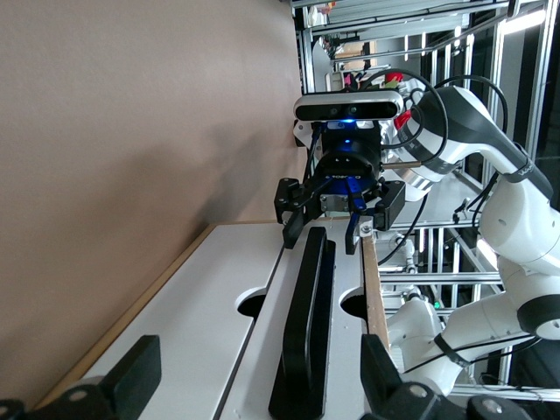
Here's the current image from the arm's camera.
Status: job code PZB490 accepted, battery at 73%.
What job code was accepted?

PZB490

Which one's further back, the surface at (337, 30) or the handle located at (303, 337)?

The surface at (337, 30).

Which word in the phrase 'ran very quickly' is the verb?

Ran

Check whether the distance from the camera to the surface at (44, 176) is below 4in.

No.

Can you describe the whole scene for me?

The view looks sideways across white panels with wooden edges, one of which carries a long black bar, next to a plain brown surface. A white and grey robot arm with a camera and a black gripper reaches in from the other side. Behind it are metal frames, cables and bright lights, and black gripper parts show at the near edge of the view.

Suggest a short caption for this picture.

Robot arm beside white panels

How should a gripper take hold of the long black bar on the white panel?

Close the fingers around the raised black bar near its middle and pull gently, straight away from the panel.

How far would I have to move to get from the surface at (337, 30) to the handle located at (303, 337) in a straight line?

Approx. 75.9in.

